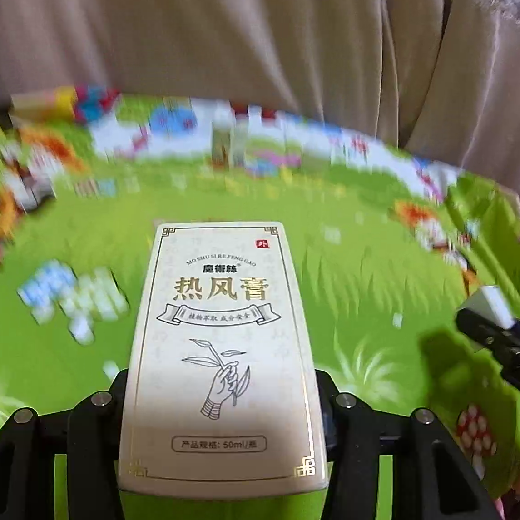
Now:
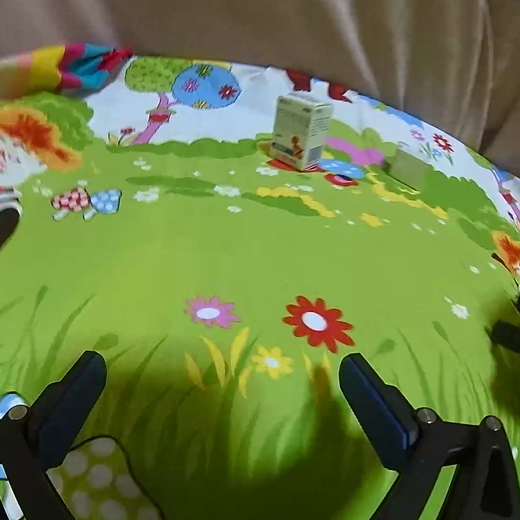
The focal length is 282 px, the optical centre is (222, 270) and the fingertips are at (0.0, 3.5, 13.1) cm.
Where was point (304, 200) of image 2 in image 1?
[226, 186]
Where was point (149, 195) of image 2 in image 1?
[135, 185]
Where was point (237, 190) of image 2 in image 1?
[185, 184]
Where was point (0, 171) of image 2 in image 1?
[40, 168]
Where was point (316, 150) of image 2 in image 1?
[238, 155]
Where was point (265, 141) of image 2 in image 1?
[208, 156]
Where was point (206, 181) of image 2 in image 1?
[168, 178]
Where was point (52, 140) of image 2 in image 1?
[70, 153]
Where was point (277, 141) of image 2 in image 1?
[214, 152]
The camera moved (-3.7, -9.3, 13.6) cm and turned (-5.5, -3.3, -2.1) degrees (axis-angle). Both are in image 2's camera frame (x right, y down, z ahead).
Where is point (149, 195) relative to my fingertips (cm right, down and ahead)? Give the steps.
Match in image 1: (135, 185)
Lens distortion: too large to triangulate
Depth by eye: about 21.0 cm
Right of the camera: about -5.7 cm
Down from the camera: about -6.0 cm
Offset = (right, down, depth) - fingertips = (-5.7, -6.0, 21.0) - (0.0, 3.5, 13.1) = (-5.7, -9.5, 7.9) cm
Would closing now pinch that exact spot? no
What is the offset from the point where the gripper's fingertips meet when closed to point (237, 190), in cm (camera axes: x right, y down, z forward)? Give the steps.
Match in image 1: (185, 184)
Lens distortion: too large to triangulate
Depth by eye: about 22.2 cm
Right of the camera: about 1.2 cm
Down from the camera: about -6.6 cm
Offset = (right, down, depth) - fingertips = (1.2, -6.6, 22.2) - (0.0, 3.5, 13.1) = (1.2, -10.1, 9.1) cm
Would closing now pinch that exact spot? no
